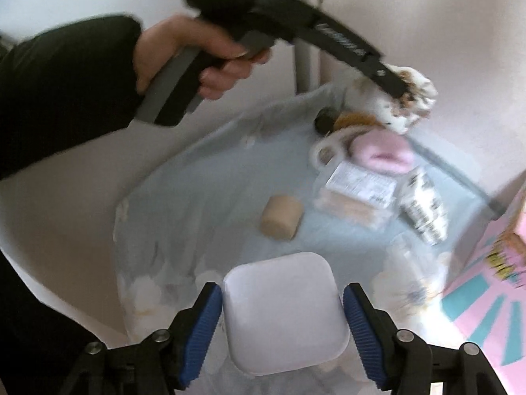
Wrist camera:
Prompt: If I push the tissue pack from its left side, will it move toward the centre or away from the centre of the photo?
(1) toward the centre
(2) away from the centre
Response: (2)

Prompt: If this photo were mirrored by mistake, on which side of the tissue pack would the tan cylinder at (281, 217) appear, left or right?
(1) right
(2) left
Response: (1)

